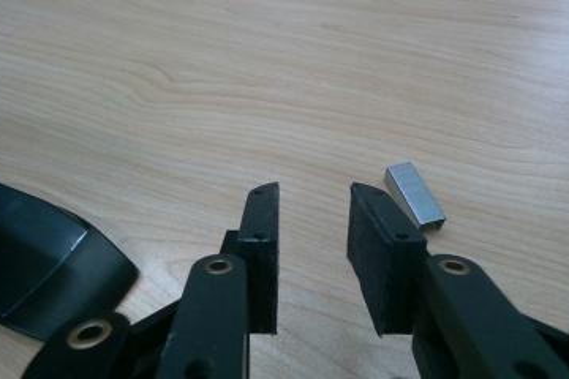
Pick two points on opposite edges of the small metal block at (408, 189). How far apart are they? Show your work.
True span ≈ 3.5 cm
Edges: (393, 166), (433, 228)
Span in the image = √((433 - 393)² + (228 - 166)²) = 74 px
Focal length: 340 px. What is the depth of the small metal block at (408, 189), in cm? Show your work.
Distance = focal length · true span / span in the image = 340 · 3.5 / 74 = 16.1 cm
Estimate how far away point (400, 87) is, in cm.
22.0
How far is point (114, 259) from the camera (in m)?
0.144
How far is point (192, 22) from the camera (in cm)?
29.4
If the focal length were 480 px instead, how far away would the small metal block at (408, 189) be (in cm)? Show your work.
Distance = focal length · true span / span in the image = 480 · 3.5 / 74 = 22.7 cm
